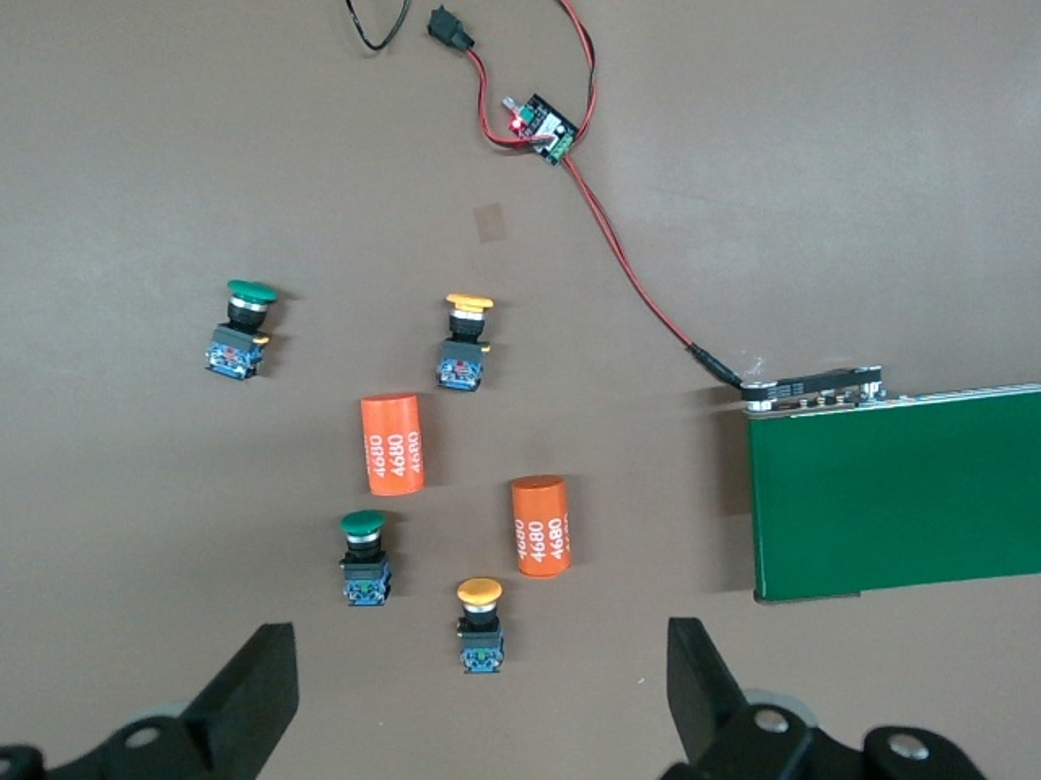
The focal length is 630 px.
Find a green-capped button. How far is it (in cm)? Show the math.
Position in the image: (360, 524)
Opposite edges: (340, 523), (384, 523)
Size in the image = 384 - 340 = 44 px
Real size ≈ 3.8 cm
Depth = focal length · real size / size in the image = 630 · 3.8 / 44 = 54.4 cm
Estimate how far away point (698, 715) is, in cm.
12.3
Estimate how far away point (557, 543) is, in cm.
52.7
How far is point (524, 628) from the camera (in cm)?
58.1
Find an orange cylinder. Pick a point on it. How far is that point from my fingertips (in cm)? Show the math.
Where the fingertips would meet: at (486, 635), depth ≈ 16.4 cm
Orange cylinder: at (387, 415), depth ≈ 51.4 cm
Ahead = object depth - fingertip depth = 51.4 - 16.4 = 35.0 cm
Right of the fingertips ≈ -10.2 cm
Down from the fingertips ≈ -4.7 cm
Distance = √(ahead² + right² + down²) = √(35.0² + (-10.2)² + (-4.7)²) = 36.8 cm
